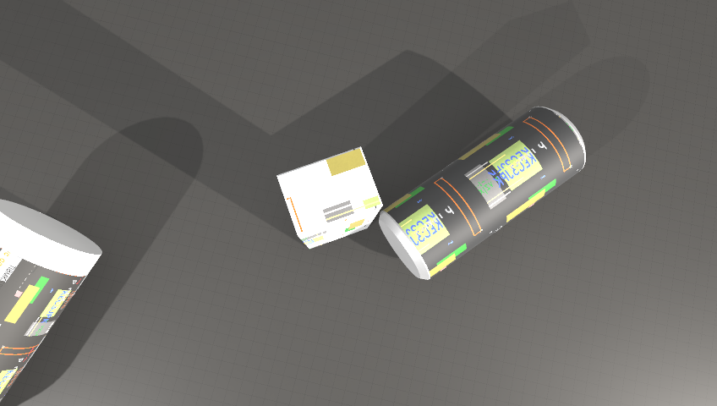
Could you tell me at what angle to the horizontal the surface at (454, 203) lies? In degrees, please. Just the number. 9
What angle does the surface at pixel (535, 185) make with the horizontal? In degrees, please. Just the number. 37
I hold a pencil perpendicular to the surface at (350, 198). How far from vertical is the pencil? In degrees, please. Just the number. 0
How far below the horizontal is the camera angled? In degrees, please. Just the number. 81
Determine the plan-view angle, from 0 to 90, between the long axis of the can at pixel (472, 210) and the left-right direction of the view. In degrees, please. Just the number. 35
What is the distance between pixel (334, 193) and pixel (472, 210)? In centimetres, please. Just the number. 10
